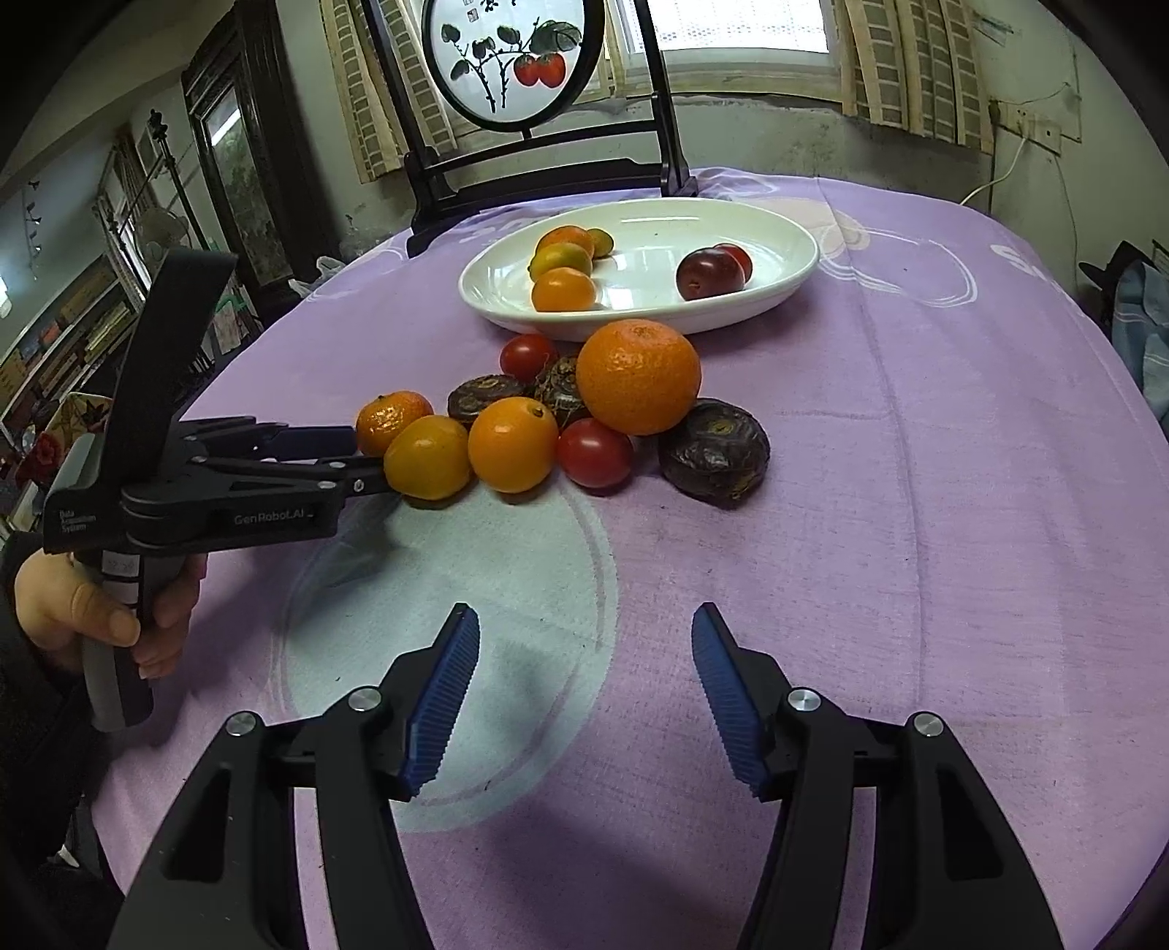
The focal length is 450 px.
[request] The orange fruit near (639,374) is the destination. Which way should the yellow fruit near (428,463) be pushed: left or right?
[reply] right
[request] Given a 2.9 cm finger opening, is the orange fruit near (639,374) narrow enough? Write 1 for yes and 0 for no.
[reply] 0
